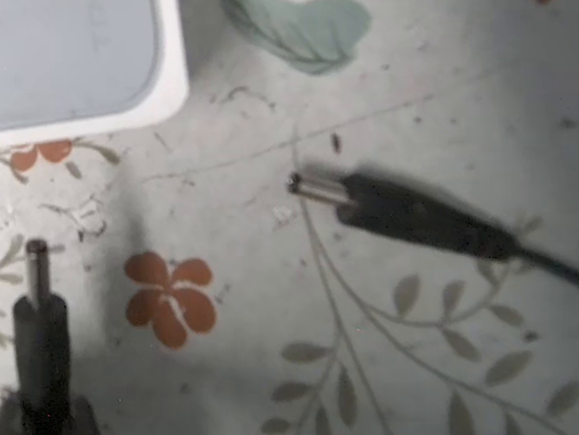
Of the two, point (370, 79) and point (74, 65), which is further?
point (370, 79)

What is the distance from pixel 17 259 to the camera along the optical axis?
0.329 ft

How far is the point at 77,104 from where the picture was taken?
3.06 inches

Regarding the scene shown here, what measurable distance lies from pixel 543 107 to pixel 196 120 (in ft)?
0.181

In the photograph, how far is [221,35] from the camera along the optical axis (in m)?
0.101

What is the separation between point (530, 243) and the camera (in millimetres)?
121

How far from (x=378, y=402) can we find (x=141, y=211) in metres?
0.050

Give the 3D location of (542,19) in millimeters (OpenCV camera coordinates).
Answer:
(38, -31, 113)

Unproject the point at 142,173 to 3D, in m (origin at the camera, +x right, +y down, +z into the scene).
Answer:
(-0.025, -0.006, 0.103)

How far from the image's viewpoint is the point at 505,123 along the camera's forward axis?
11.6 cm

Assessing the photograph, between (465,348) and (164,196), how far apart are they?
5.5 cm

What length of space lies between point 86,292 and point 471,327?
2.55 inches

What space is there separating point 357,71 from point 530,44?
27 millimetres

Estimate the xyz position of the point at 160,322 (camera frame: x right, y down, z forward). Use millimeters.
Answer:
(-23, 18, 109)

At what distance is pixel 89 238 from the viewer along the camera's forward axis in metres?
0.103

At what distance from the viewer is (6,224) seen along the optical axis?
98 millimetres

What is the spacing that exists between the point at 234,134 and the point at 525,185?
0.154 ft

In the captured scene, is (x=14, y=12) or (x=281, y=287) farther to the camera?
(x=281, y=287)

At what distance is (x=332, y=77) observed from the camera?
0.351 feet

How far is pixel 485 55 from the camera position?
112 millimetres
